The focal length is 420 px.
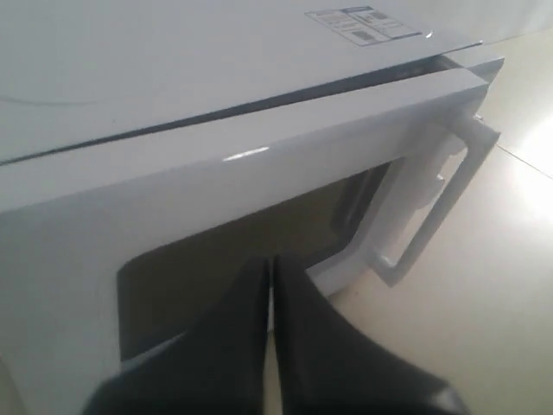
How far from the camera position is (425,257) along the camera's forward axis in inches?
21.57

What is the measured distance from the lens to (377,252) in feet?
1.45

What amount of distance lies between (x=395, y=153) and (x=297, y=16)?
0.420ft

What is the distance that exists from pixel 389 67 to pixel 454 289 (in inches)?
13.05

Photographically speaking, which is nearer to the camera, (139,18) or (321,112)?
(321,112)

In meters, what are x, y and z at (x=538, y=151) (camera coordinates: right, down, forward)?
(0.486, -0.067, 0.792)

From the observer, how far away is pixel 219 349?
6.7 centimetres

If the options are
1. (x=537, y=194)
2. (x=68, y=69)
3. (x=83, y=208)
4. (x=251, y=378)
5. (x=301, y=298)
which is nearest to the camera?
(x=251, y=378)

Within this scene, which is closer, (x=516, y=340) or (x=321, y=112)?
(x=321, y=112)

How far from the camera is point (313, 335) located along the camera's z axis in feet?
0.24

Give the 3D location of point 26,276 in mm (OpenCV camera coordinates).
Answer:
(-100, 35, 172)

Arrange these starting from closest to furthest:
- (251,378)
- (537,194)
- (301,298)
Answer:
1. (251,378)
2. (301,298)
3. (537,194)

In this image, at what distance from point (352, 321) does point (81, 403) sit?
0.914ft

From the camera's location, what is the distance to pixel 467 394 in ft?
1.37

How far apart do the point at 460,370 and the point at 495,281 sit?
152mm

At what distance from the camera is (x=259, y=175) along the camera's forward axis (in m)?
0.22

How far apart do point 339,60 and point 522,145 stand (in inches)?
25.97

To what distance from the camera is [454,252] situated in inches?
22.21

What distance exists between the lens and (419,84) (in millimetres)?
291

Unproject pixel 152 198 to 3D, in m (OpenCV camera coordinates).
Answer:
(-0.053, 0.004, 0.184)

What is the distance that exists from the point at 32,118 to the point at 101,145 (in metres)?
0.03

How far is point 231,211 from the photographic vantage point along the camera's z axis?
0.23 meters

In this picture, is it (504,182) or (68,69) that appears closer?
(68,69)
